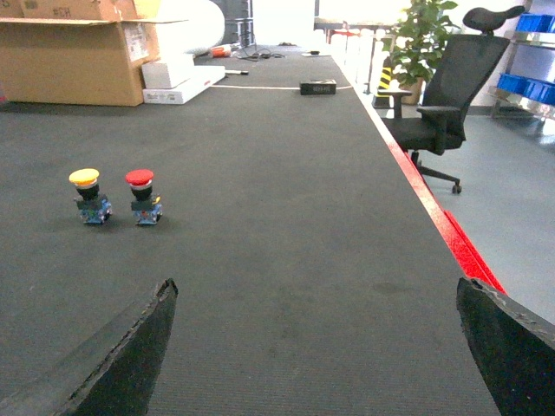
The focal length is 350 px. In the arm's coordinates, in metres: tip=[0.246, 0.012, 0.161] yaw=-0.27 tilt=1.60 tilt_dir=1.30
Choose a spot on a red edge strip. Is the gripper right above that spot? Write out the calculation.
Red edge strip: pixel (474, 268)
Spot straight below the gripper: below the picture
Error right in the picture ≈ 0.241 m
Error up in the picture ≈ 0.293 m
Picture right, in the arm's axes = (cos(yaw), sin(yaw)) = (cos(-0.27), sin(-0.27)) = (0.964, -0.267)
Picture up, in the arm's axes = (-sin(yaw), cos(yaw)) = (0.267, 0.964)
Move = error right × picture right + error up × picture up = 0.241 × (0.964, -0.267) + 0.293 × (0.267, 0.964) = (0.311, 0.218) m
Target = tip + move = (0.246, 0.012) + (0.311, 0.218) = (0.557, 0.230) m
Length of the move = √(0.311² + 0.218²) = 0.380 m
Lined up (within 0.02 m)? 0.380 ≥ 0.02, so no
